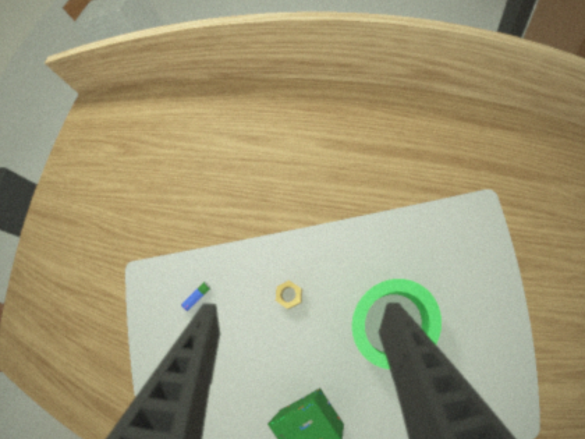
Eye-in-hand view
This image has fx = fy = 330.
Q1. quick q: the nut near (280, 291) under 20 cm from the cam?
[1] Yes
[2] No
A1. [2]

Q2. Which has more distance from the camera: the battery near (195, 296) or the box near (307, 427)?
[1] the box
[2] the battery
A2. [2]

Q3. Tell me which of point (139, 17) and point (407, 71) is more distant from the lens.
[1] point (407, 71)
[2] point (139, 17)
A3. [2]

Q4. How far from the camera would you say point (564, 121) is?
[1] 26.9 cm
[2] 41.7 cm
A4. [2]

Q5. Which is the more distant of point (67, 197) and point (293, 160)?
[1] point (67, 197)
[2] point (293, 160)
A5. [1]

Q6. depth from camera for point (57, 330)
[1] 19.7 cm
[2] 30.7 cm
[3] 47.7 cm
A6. [3]

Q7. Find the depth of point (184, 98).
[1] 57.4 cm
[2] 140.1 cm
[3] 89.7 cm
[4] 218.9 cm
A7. [1]

